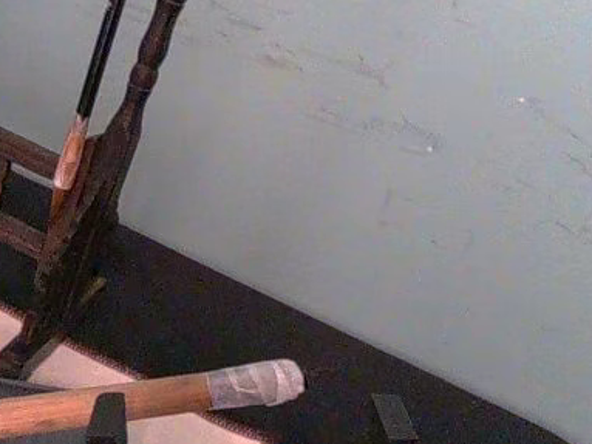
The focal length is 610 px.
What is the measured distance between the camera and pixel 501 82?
404 millimetres

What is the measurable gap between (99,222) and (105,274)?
127 millimetres

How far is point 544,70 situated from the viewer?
0.398m

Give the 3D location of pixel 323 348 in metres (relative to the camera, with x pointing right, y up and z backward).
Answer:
(0.019, -0.091, -0.445)

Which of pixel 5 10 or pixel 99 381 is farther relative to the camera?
pixel 5 10

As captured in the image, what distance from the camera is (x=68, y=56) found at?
0.440m

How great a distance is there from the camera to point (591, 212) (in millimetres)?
425

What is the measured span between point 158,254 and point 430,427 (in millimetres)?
227

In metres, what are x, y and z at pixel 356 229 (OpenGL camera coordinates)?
(0.043, -0.006, -0.455)

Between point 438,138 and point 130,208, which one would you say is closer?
point 438,138

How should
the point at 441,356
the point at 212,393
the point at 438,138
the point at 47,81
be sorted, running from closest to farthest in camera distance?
the point at 212,393 → the point at 438,138 → the point at 47,81 → the point at 441,356

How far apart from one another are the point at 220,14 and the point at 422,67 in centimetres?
14.0

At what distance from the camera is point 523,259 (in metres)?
0.443

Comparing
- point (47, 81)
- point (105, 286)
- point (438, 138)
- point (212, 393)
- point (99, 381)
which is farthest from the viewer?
point (47, 81)

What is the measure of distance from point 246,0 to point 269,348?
23.6cm

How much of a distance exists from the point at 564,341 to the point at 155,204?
31.8cm

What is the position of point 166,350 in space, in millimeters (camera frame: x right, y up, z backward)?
(-80, -79, -369)

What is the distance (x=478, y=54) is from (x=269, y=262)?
0.677 feet

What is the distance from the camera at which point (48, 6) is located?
42.9 cm

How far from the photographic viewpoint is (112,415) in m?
0.147

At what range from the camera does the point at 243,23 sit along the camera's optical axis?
1.357 feet

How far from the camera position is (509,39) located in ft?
1.293

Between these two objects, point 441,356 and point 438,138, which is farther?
point 441,356
